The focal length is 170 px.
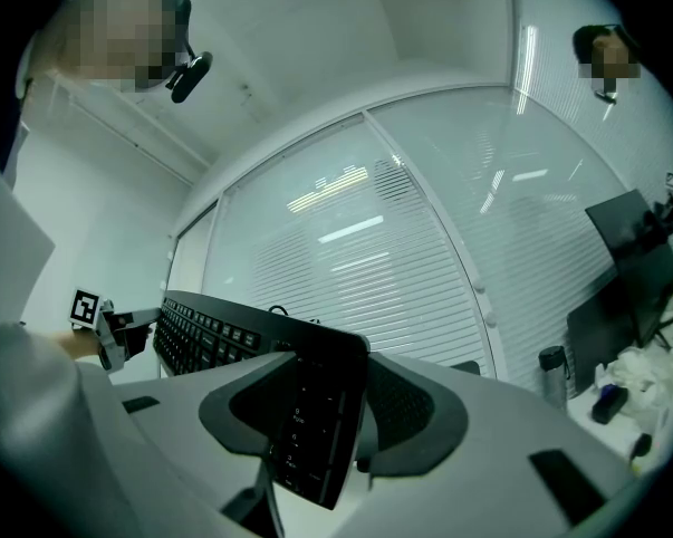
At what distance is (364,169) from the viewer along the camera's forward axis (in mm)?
694

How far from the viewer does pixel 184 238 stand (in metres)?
1.41

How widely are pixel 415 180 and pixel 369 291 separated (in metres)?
0.44

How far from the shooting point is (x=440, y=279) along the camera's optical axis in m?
0.43

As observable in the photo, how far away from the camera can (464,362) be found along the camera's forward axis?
12.08 inches

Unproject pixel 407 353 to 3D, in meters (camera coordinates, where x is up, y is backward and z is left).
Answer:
(-0.224, -0.401, -0.191)

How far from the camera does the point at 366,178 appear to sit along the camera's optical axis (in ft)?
2.19

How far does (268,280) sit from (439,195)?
28.42 inches

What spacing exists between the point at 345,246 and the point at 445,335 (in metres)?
0.42

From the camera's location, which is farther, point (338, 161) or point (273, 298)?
point (338, 161)

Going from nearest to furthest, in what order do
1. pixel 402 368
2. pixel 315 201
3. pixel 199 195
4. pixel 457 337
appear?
pixel 402 368 → pixel 457 337 → pixel 315 201 → pixel 199 195

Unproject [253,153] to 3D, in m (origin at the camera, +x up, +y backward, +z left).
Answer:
(1.002, -1.201, 0.711)

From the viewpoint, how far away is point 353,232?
0.60m

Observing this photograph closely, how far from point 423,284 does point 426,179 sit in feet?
1.27

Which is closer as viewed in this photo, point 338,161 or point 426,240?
point 426,240

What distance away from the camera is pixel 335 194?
0.70 metres

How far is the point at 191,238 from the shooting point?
1319 mm
